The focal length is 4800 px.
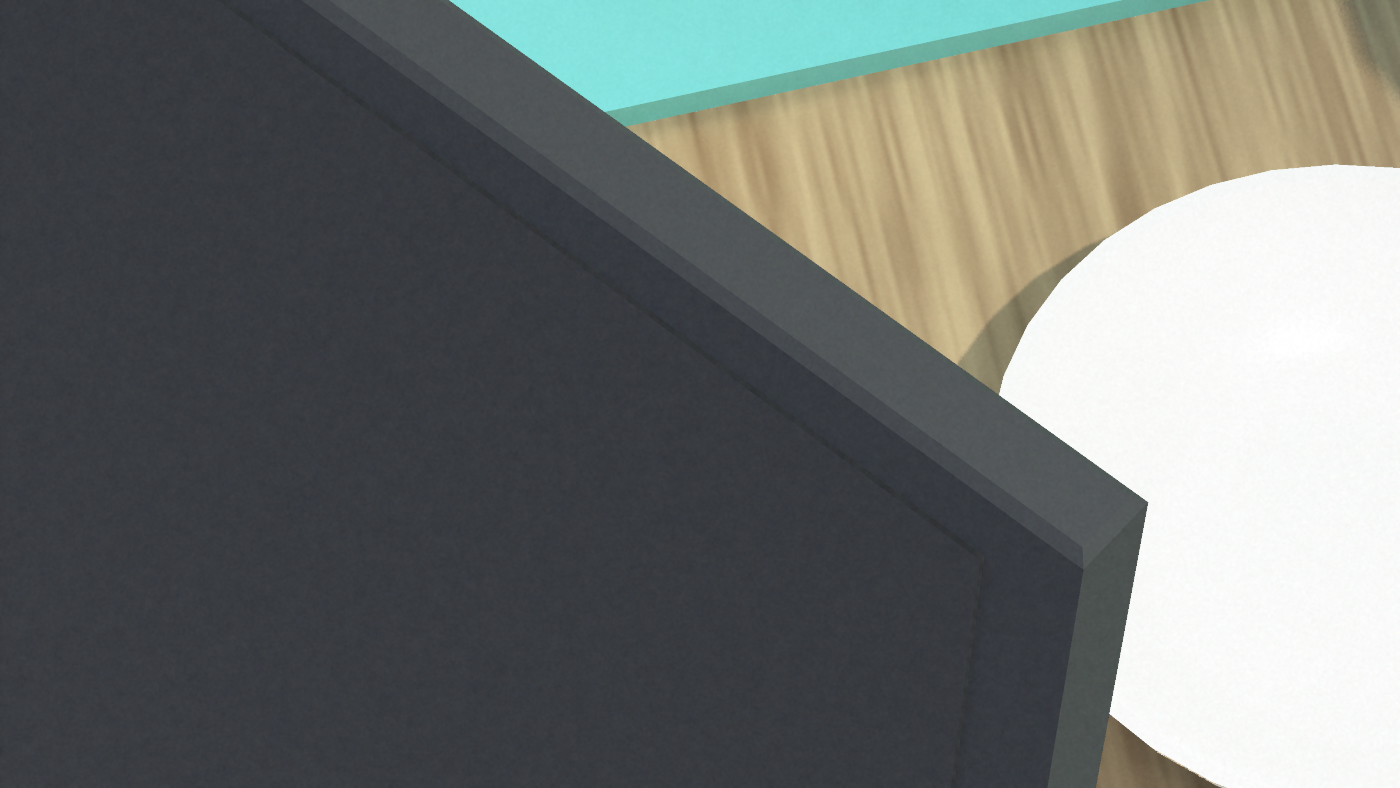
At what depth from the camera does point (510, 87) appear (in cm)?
38.6

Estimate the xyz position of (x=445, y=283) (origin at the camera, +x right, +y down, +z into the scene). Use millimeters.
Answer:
(-22, -9, 408)

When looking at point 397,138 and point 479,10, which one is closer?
point 397,138

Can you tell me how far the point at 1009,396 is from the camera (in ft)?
2.99

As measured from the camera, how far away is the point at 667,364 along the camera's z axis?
389mm

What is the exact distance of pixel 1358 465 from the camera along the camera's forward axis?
3.072ft

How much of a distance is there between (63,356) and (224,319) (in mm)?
41

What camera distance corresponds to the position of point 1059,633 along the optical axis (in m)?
0.37

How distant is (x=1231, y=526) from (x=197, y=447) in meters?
0.48

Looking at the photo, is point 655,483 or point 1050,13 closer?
point 655,483

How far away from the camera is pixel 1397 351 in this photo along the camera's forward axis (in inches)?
37.28

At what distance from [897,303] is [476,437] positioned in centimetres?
53.8

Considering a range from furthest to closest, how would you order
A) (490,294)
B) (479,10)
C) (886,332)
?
(479,10) → (490,294) → (886,332)

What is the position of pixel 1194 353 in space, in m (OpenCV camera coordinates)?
(0.097, -0.008, 0.942)

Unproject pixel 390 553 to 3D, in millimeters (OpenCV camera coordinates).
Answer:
(-30, 15, 458)

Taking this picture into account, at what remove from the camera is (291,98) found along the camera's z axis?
40.4 cm

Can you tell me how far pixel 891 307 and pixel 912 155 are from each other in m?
0.04

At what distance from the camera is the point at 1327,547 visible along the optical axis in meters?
0.93

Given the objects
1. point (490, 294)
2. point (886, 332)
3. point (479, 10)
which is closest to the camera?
point (886, 332)

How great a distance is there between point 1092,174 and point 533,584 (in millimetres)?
551

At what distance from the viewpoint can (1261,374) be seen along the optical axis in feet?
3.10

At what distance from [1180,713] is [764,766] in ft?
1.56
